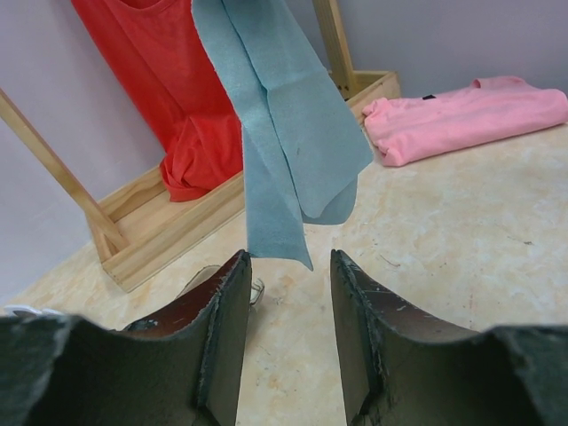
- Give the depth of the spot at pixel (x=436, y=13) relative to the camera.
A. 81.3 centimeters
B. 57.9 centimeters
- B
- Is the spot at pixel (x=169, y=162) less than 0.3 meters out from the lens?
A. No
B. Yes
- A
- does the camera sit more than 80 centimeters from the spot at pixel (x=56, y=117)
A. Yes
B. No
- B
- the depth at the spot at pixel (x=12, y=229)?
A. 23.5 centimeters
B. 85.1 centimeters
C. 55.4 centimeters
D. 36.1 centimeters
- C
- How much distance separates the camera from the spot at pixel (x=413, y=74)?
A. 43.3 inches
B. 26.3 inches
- B
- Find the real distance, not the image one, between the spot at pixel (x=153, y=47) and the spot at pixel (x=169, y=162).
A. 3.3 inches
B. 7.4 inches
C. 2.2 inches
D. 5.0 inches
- B
